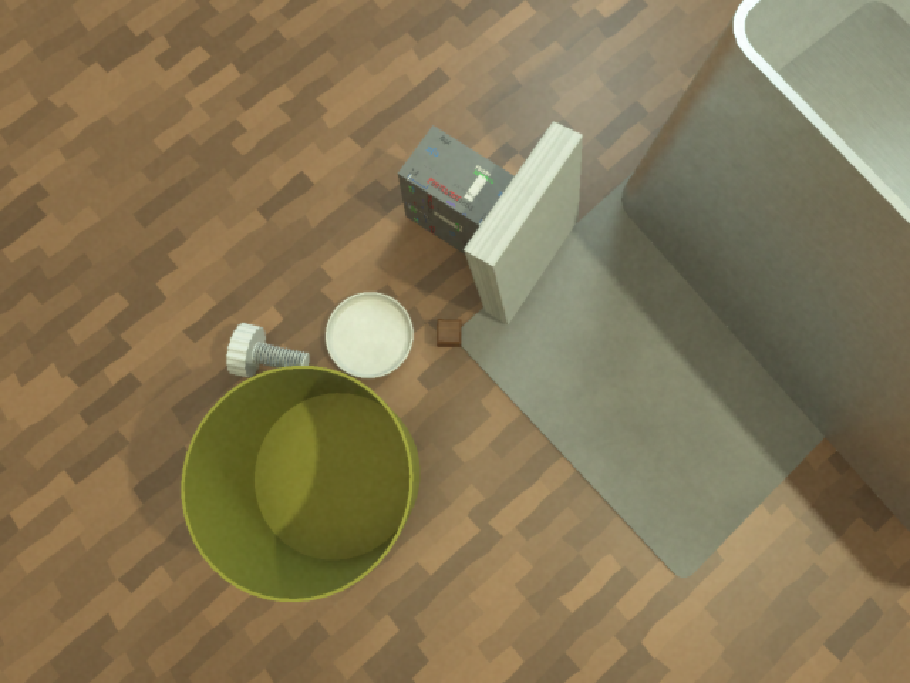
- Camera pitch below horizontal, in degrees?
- 79°
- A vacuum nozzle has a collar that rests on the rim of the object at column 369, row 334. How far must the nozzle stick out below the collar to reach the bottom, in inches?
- 0.3 in
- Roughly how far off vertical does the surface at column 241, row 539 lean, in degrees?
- 1°
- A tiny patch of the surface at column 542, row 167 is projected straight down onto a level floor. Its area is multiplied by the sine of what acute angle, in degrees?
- 79°
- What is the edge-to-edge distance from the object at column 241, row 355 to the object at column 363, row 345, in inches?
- 0.6 in
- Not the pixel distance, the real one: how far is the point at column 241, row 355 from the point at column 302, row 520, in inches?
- 5.0 in
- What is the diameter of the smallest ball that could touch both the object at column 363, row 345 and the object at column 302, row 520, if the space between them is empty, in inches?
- 0.4 in
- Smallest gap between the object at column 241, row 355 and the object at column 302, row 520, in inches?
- 0.6 in
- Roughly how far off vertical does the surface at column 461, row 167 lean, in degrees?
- 90°
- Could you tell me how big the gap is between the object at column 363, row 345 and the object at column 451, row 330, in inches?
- 0.7 in
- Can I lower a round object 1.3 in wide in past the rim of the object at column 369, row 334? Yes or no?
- Yes
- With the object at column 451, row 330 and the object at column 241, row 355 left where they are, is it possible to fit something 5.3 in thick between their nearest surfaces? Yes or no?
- No
